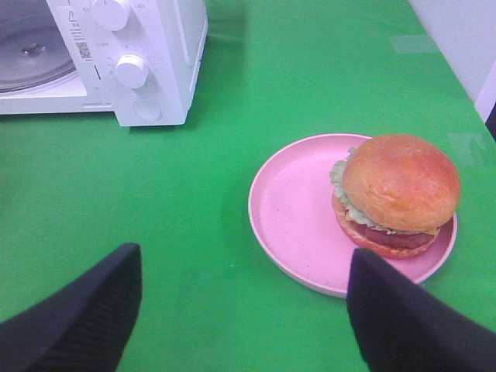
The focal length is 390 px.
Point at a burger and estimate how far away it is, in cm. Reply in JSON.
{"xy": [397, 194], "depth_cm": 33.5}
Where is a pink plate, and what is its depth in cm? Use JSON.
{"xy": [299, 209], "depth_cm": 43.4}
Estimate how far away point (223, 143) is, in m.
0.521
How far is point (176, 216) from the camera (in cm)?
44.3
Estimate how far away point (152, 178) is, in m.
0.485
